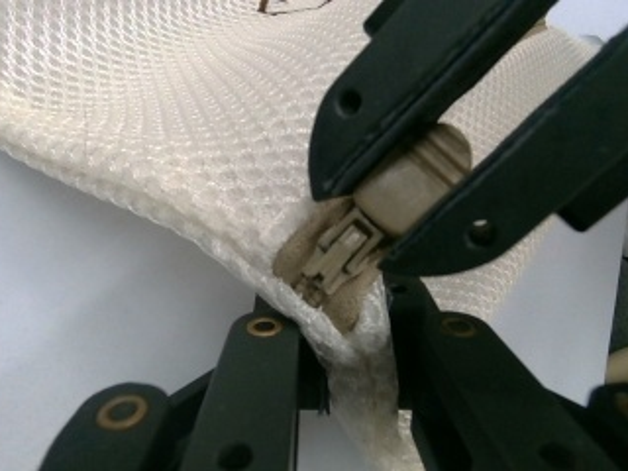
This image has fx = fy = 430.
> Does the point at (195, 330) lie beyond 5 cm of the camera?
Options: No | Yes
Yes
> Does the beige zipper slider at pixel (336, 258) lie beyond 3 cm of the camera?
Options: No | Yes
Yes
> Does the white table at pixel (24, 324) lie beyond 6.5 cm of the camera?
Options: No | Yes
Yes
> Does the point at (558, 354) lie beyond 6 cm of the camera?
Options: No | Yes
Yes
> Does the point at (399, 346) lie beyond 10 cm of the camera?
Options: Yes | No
No
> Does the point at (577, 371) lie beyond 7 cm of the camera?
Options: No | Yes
Yes
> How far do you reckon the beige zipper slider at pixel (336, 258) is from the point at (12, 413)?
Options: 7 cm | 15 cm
7 cm
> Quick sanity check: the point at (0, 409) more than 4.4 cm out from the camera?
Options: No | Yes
Yes
